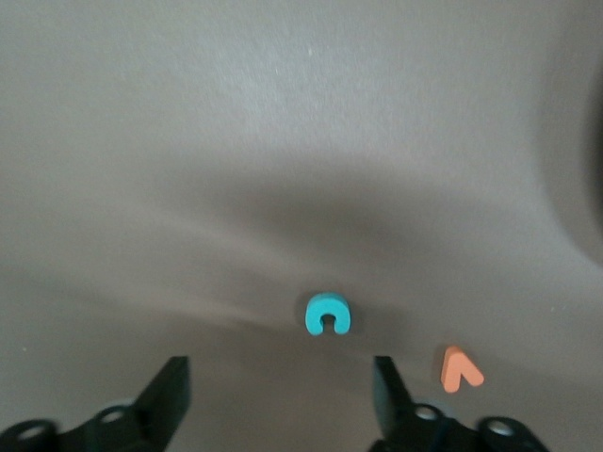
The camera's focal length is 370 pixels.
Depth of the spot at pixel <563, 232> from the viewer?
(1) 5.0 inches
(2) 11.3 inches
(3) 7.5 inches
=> (3)
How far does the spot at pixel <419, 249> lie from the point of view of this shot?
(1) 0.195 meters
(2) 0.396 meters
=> (1)
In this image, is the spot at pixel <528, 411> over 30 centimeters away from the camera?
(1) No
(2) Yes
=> (1)
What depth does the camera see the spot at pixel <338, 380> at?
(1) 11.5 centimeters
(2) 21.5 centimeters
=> (2)
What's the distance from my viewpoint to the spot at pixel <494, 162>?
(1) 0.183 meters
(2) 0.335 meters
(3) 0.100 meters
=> (1)
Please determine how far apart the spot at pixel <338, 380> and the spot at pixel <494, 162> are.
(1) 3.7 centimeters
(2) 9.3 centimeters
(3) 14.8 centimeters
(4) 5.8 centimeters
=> (3)
